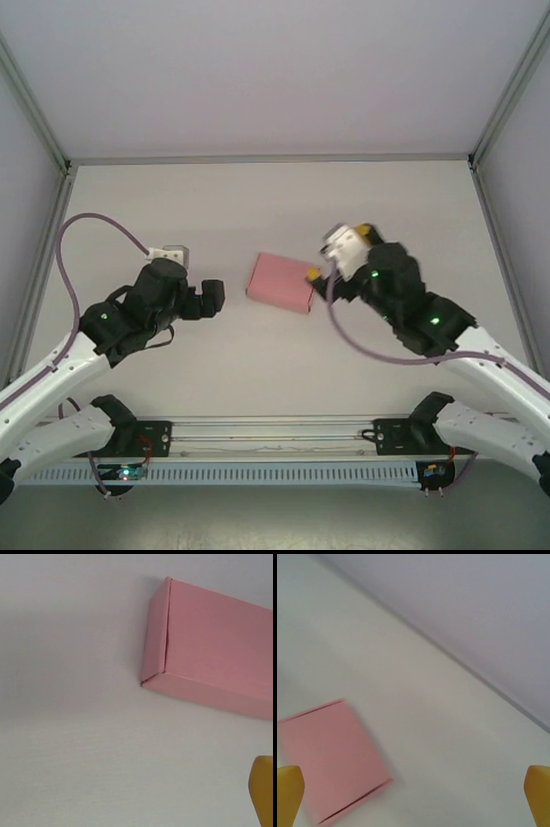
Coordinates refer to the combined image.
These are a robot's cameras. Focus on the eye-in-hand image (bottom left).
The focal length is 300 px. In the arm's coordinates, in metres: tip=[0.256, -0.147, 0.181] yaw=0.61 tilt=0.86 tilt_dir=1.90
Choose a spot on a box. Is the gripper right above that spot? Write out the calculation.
Box: at (222, 651)
Where the gripper would land: (41, 769)
Offset right in the image ≈ 0.146 m
Offset up in the image ≈ 0.099 m
Image right, in the arm's axes = (cos(yaw), sin(yaw)) = (cos(0.61), sin(0.61)) = (0.820, 0.573)
Image up, in the arm's axes = (-sin(yaw), cos(yaw)) = (-0.573, 0.820)
Move = offset right * image right + offset up * image up = 0.146 * (0.820, 0.573) + 0.099 * (-0.573, 0.820) = (0.063, 0.165) m
Target = tip + move = (0.256, -0.147) + (0.063, 0.165) = (0.319, 0.018) m
Distance to move = sqrt(0.063^2 + 0.165^2) = 0.177 m
Lined up (within 0.02 m)? 0.177 >= 0.02, so no
